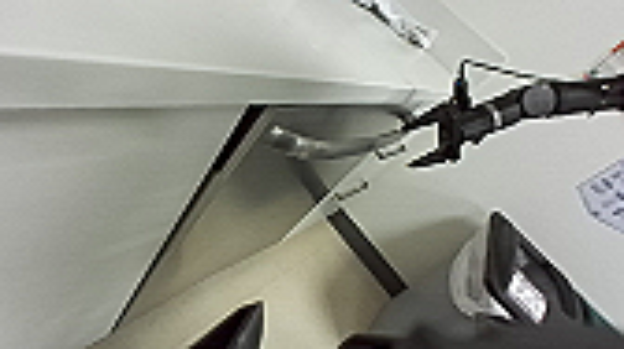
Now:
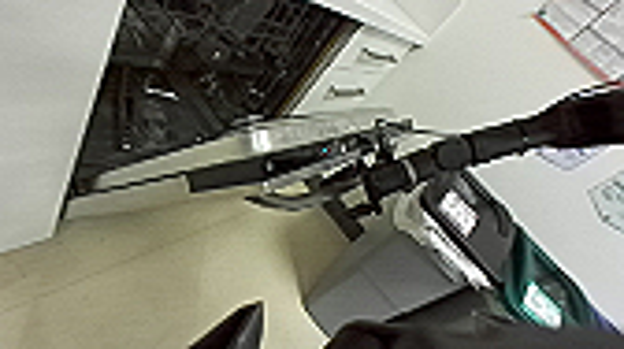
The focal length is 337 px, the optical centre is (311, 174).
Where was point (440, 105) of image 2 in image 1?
hidden
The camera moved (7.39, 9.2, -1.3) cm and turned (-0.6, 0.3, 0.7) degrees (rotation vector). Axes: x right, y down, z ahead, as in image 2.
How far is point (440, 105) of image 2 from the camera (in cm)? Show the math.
Same point in image 1: hidden, so can't triangulate
Estimated depth ~ 143.2 cm
